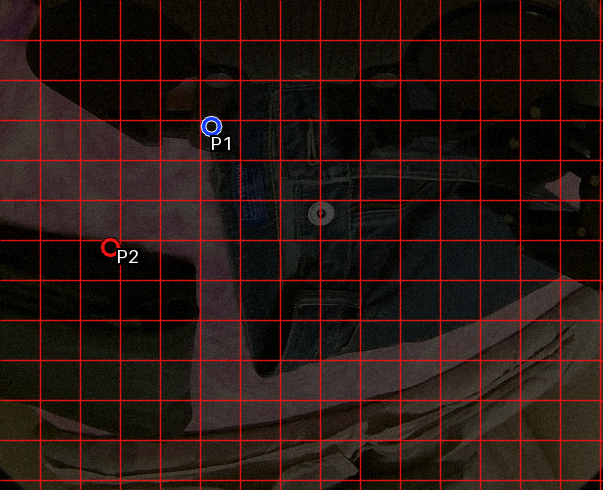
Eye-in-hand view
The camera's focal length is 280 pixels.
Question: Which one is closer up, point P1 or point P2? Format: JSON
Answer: {"answer": "point P1"}

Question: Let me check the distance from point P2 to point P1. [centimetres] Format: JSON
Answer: {"answer_cm": 15.1}

